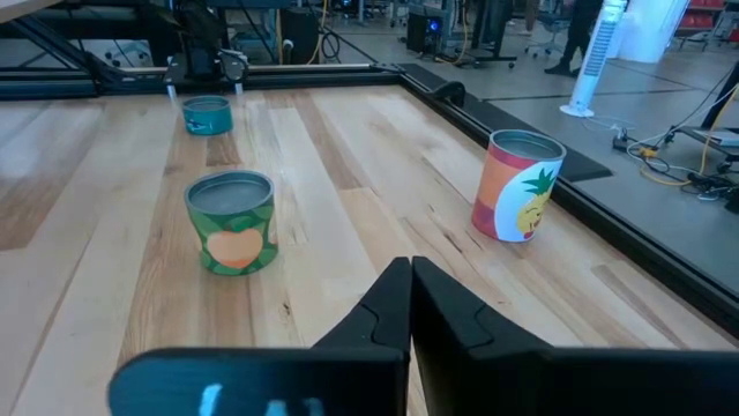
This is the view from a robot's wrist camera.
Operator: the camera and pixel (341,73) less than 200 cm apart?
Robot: yes
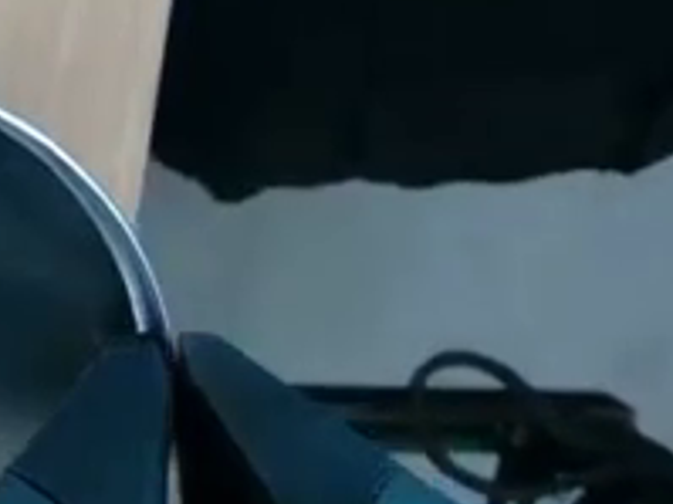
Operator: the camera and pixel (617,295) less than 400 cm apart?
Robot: yes
